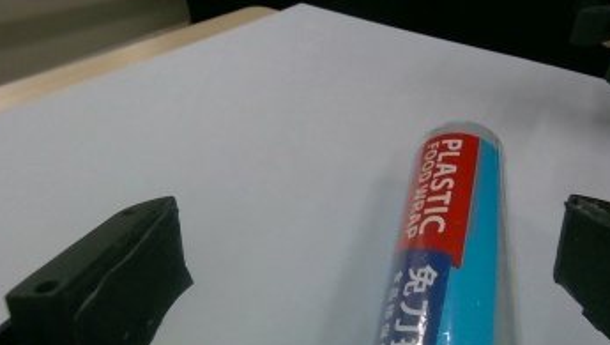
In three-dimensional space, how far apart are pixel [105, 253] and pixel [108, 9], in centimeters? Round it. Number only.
168
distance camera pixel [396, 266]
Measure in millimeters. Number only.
174
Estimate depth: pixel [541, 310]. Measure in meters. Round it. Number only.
0.20
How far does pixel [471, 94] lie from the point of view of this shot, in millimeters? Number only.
392
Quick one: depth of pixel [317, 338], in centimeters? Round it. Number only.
19
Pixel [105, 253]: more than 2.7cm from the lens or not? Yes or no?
Yes
